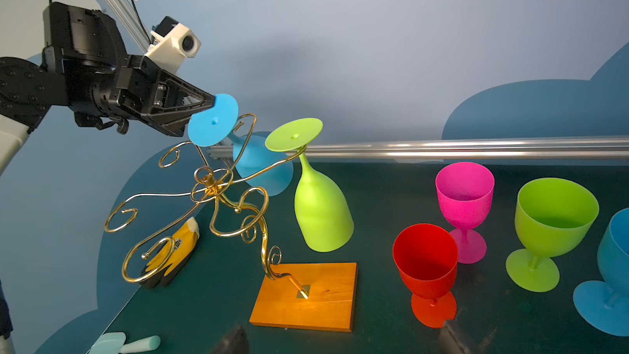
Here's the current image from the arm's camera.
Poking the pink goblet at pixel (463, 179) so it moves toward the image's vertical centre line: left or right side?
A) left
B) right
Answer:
B
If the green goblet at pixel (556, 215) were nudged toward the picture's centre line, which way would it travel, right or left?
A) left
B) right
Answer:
A
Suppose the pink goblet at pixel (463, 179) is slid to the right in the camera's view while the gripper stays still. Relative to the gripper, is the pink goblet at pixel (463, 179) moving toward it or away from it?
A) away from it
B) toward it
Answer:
A
